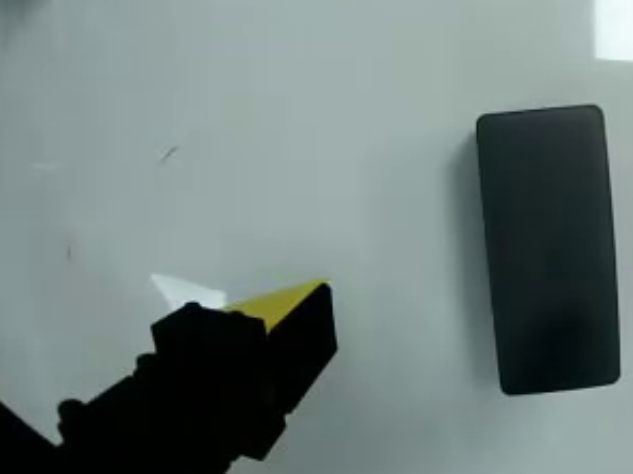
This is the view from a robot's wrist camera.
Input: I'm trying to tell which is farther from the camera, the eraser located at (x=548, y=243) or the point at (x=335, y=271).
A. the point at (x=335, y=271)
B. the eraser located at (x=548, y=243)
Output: A. the point at (x=335, y=271)
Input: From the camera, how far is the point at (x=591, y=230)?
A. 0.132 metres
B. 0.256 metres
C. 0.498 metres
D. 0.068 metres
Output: A. 0.132 metres
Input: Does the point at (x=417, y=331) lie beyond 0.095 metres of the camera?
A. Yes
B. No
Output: A. Yes
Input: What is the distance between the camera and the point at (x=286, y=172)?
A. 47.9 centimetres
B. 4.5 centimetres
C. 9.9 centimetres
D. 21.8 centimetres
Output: D. 21.8 centimetres
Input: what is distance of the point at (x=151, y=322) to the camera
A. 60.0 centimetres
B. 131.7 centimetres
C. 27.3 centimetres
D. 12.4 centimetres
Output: C. 27.3 centimetres
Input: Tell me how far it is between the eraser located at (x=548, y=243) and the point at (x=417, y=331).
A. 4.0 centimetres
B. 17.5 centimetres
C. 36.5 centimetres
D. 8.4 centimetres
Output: D. 8.4 centimetres
